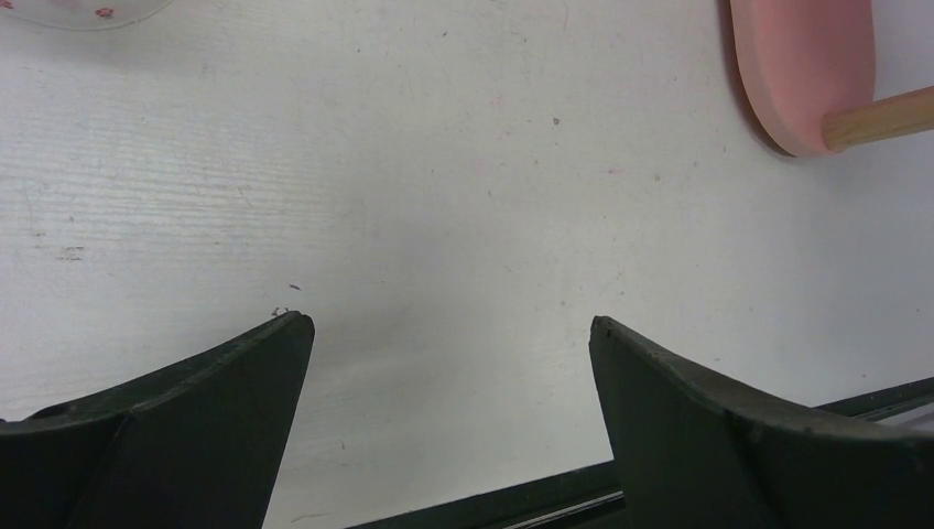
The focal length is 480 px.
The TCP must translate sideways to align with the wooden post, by 31.2 centimetres right.
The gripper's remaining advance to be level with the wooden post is 23.2 centimetres.
